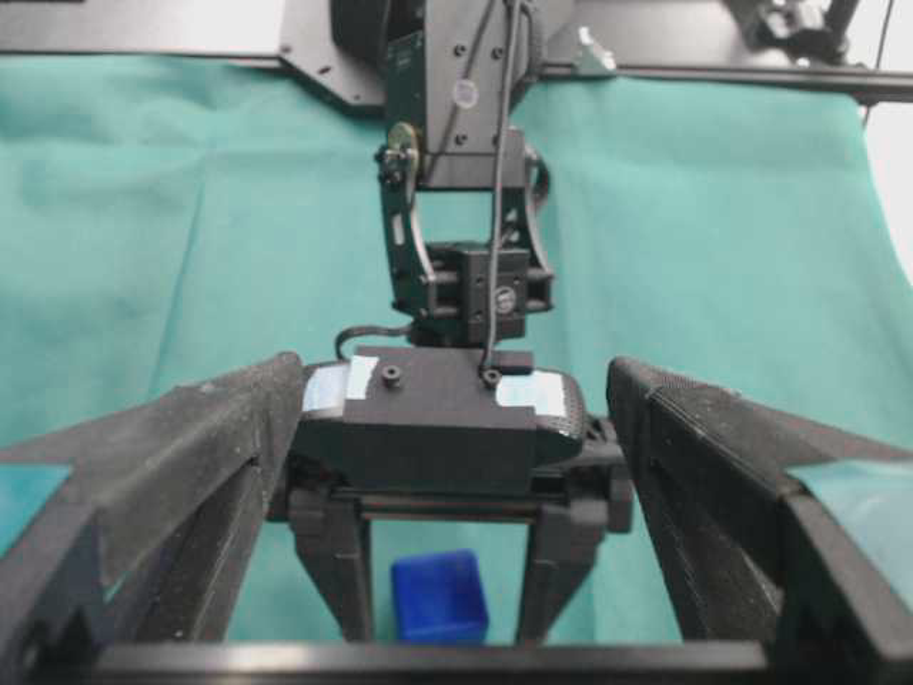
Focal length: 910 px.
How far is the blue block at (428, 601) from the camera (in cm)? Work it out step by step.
Physical size ≈ 3.8 cm
Edges: (396, 605), (482, 595)
Size in the image = sqrt((482 - 396)^2 + (605 - 595)^2) = 87 px
Distance = focal length * physical size / size in the image = 910 * 3.8 / 87 = 39.7 cm
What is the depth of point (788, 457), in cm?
10.6
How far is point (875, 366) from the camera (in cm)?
54.1
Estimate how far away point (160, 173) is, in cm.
61.2
